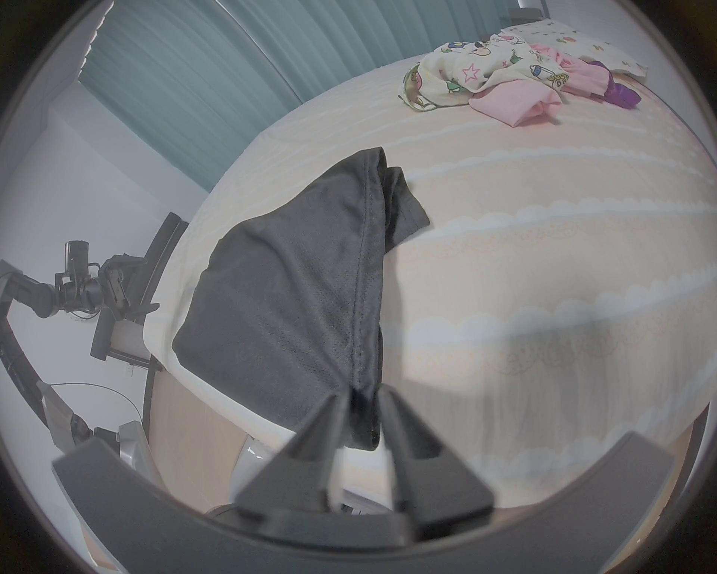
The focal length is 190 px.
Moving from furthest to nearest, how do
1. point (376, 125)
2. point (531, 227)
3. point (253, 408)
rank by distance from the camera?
point (376, 125) > point (253, 408) > point (531, 227)

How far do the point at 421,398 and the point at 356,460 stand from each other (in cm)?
6.1

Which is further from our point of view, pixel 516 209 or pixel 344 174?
pixel 344 174

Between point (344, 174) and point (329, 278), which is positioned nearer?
point (329, 278)

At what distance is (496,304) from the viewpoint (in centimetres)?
9.7

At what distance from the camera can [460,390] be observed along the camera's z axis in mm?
88

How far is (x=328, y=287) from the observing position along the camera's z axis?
160 mm

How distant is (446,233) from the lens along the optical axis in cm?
13.1

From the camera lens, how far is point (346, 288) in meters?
0.155

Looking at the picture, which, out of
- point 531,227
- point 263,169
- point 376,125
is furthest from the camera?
point 263,169

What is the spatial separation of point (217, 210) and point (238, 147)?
5.264 ft

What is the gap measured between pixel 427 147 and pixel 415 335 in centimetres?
20.4

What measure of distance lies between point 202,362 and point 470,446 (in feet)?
0.990

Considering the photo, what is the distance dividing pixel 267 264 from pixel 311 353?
118mm

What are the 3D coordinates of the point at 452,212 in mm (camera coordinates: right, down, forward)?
(73, -58, 135)

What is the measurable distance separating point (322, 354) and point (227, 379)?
0.454ft

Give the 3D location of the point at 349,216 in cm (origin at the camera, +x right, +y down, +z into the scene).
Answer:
(-0.8, -6.7, 17.7)

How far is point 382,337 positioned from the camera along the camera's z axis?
0.401 feet

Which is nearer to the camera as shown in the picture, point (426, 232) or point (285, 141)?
point (426, 232)

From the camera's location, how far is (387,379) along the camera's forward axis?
4.27 inches

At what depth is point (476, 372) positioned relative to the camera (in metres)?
0.088

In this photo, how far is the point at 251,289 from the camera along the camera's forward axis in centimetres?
20.4

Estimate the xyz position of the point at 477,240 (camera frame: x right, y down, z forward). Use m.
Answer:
(0.081, -0.032, 0.118)
